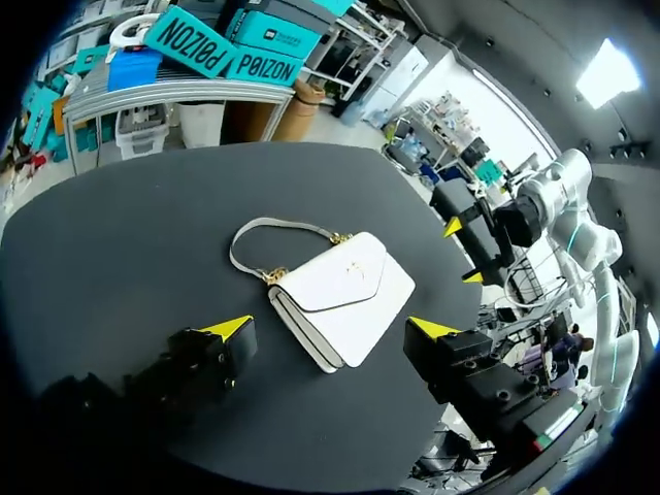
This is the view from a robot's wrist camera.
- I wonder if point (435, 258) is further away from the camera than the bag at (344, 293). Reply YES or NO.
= YES
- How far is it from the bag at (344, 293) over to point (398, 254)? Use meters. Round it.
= 0.24
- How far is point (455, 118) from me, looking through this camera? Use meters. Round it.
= 3.93
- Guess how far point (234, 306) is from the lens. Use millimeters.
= 234
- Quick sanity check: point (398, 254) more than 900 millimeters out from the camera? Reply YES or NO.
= NO
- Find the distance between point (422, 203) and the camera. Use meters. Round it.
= 0.72
